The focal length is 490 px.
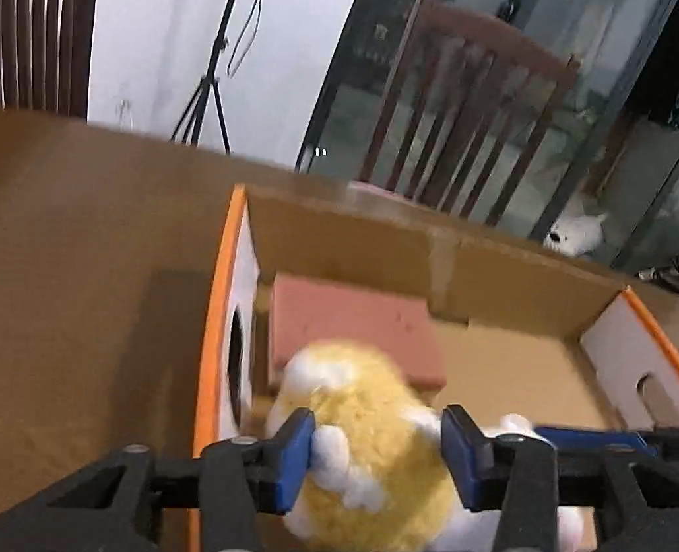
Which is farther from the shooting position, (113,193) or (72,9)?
(72,9)

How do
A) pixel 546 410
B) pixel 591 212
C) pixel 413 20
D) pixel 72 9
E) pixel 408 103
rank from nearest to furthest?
pixel 546 410
pixel 72 9
pixel 413 20
pixel 408 103
pixel 591 212

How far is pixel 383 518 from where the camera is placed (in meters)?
0.130

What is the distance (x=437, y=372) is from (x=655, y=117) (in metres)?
3.260

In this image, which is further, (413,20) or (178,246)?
(413,20)

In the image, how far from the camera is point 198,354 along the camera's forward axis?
0.875 ft

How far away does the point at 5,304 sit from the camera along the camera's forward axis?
0.242m

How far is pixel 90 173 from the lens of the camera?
0.373m

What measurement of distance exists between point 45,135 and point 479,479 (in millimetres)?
472

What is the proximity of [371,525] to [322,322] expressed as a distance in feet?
0.485

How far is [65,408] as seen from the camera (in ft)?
0.686

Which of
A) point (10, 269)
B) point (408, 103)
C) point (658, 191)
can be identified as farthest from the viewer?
point (658, 191)

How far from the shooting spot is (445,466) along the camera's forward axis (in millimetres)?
136

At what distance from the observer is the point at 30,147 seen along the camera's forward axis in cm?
37.6

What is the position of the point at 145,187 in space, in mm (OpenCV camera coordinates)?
(-161, -74, 382)

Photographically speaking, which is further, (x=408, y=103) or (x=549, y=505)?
(x=408, y=103)

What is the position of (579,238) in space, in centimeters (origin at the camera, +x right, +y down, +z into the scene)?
(124.9, -20.7, 236.3)

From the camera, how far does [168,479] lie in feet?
0.292

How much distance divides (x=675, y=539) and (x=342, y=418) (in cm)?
10.2

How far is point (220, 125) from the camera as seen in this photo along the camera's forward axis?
65.44 inches

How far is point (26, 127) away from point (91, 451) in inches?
14.27

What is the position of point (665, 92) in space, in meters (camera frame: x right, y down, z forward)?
(2.029, -1.206, 2.463)

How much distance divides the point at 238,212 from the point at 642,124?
3.429 metres
